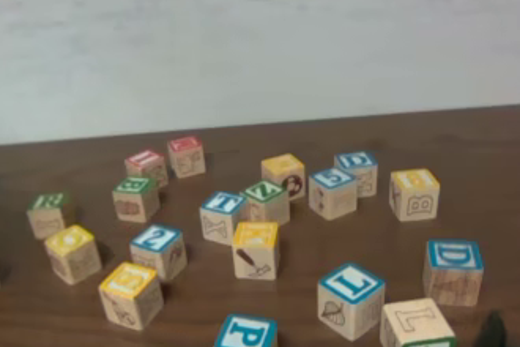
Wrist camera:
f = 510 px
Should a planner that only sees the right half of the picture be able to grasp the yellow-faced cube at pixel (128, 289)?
no

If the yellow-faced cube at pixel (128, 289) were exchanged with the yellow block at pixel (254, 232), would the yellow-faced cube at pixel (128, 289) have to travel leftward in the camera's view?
no

